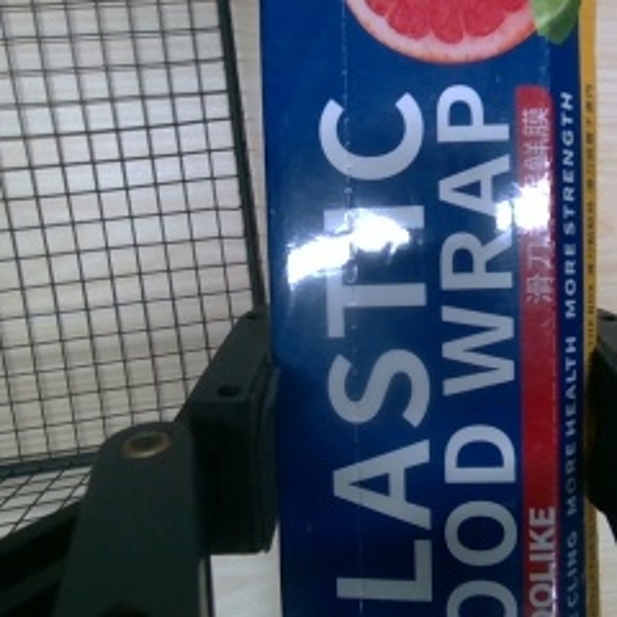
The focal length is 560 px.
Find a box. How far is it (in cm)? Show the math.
Pixel: (433, 122)
Edge pixels: (273, 308), (592, 308)
Span in pixels = 592 - 273 = 319 px
Real span ≈ 4.6 cm
Depth = focal length · real span / span in pixels = 560 · 4.6 / 319 = 8.1 cm
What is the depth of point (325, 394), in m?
0.081
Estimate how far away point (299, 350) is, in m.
0.081
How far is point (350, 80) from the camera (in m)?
0.077
